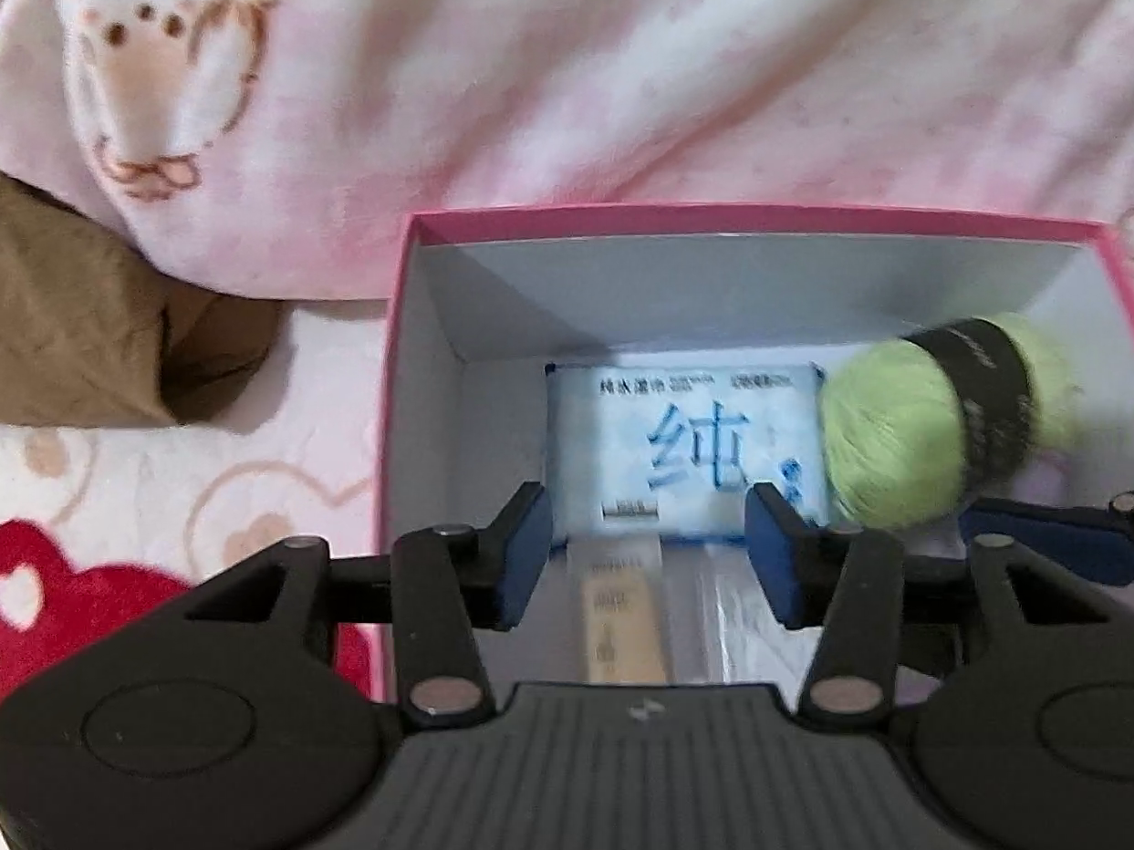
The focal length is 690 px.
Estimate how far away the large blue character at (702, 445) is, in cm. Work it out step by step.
Physical size ≈ 3.7 cm
Edges: (650, 445), (741, 446)
Size in the image = sqrt((741 - 650)^2 + (446 - 445)^2) = 91 px
Distance from the camera = focal length * physical size / size in the image = 690 * 3.7 / 91 = 28.1 cm
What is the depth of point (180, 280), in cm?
24.1
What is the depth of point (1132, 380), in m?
0.23
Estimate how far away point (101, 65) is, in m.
0.16
